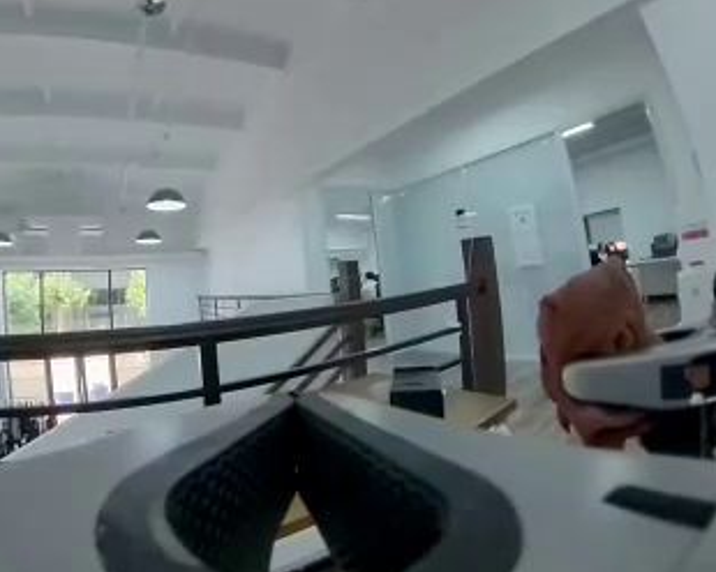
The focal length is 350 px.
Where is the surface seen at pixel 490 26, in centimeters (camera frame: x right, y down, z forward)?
(88.3, -152.9, 175.7)

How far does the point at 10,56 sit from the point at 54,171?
285.6 cm

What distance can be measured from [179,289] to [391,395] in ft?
19.074

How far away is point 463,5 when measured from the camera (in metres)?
1.840

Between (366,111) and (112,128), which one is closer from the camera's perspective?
(366,111)

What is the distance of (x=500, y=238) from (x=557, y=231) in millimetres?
675

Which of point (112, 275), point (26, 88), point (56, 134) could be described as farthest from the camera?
point (112, 275)

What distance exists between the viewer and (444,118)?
2.556m

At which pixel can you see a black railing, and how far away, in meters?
(132, 344), 0.989 meters

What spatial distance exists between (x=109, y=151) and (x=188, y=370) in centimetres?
407.8

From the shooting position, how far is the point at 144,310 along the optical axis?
548.6 centimetres

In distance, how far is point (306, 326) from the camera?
140.4 cm

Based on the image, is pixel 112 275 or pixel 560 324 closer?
pixel 560 324

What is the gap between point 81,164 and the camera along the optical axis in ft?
13.086

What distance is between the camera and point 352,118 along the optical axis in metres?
2.835

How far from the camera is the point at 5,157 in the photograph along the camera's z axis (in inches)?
127.99

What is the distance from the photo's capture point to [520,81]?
2.043 meters

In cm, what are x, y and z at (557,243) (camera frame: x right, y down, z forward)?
(214.2, -39.1, 358.9)
